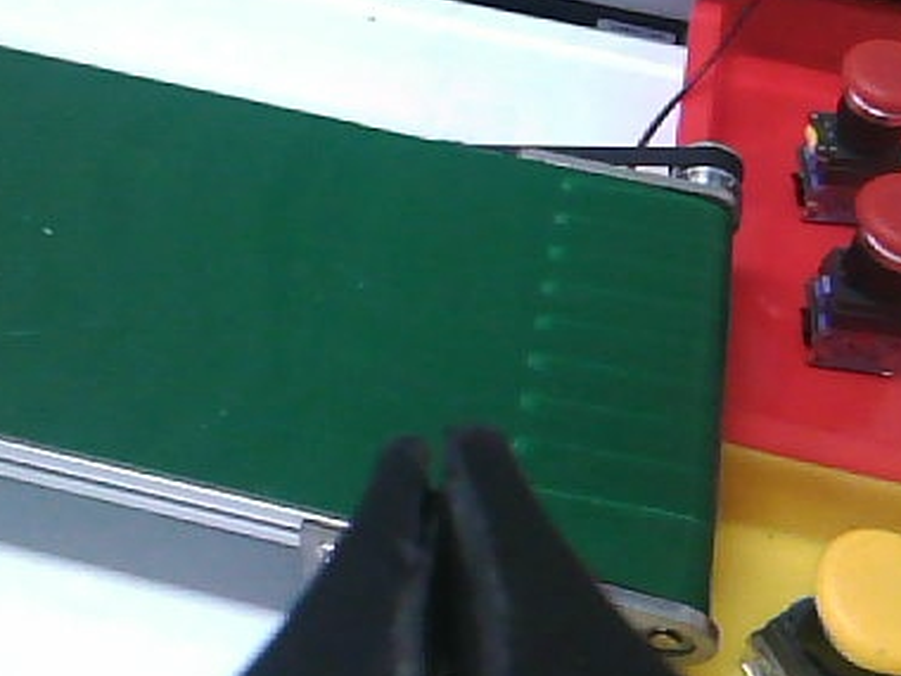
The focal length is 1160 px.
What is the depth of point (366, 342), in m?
0.356
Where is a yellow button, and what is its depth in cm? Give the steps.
Position in the image: (890, 608)
Endpoints: (889, 532), (889, 674)
Size in the image = 674 - 532 = 142 px
Actual size ≈ 3.6 cm
Depth = focal length × actual size / size in the image = 1160 × 3.6 / 142 = 29.4 cm
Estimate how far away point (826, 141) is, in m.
0.470
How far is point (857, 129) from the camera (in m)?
0.457
